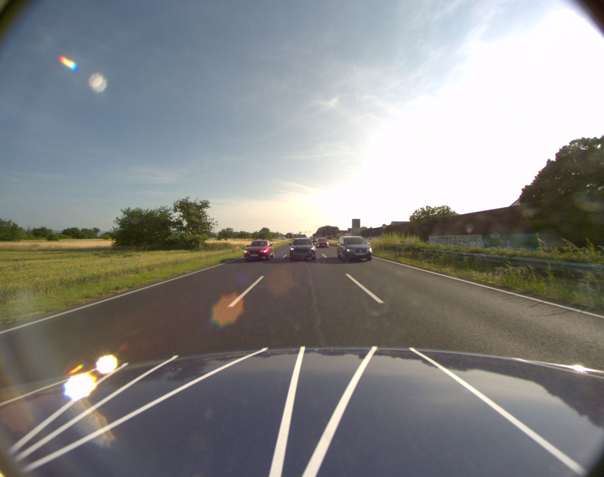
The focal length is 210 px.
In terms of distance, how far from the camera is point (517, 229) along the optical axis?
2779 cm

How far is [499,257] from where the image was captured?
8350mm

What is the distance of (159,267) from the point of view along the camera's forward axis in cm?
1432

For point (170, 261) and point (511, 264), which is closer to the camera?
point (511, 264)

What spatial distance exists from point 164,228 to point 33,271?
25.0m

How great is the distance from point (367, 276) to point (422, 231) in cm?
4735

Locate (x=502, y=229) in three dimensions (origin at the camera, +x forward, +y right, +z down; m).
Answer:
(30.11, 28.26, -1.61)

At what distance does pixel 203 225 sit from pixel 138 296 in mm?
30133

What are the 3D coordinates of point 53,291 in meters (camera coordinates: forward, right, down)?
(8.44, -9.93, 2.00)

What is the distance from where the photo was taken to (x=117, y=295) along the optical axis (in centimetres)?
680

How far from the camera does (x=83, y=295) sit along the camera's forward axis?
700cm

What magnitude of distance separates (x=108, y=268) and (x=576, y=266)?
2045 cm

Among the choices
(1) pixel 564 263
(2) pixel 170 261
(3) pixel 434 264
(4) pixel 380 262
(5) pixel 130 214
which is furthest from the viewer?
(5) pixel 130 214

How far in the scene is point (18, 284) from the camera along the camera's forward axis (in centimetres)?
820

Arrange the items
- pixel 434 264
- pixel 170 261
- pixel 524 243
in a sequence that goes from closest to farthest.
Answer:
pixel 434 264 → pixel 170 261 → pixel 524 243

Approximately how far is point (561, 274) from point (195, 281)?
12395 mm

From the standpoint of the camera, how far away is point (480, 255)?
922 cm

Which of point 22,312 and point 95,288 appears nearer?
point 22,312

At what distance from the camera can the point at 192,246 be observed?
33217 millimetres

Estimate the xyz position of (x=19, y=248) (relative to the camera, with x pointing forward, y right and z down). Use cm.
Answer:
(3211, -4293, 122)

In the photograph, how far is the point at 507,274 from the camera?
24.0ft

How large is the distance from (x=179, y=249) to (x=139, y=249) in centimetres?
707
